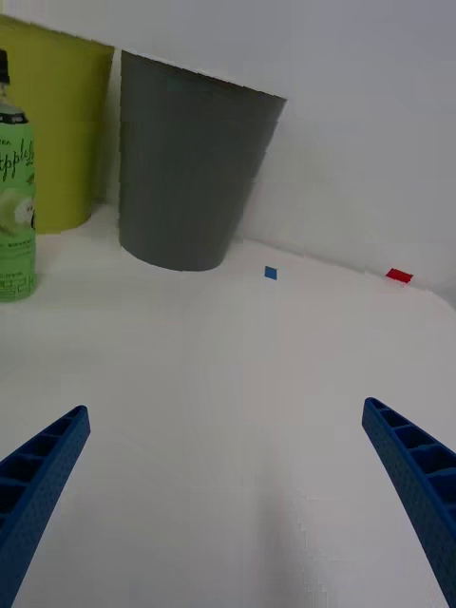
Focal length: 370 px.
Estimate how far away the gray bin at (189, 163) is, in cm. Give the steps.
Physical span: about 22.4 cm
Opposite edges: (149, 262), (203, 76)
Span in the image = sqrt((203 - 149)^2 + (262 - 76)^2) = 194 px
Depth = focal length * physical span / span in the image = 370 * 22.4 / 194 = 42.7 cm
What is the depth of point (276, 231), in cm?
63.8
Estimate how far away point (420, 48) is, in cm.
48.8
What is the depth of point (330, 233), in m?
0.63
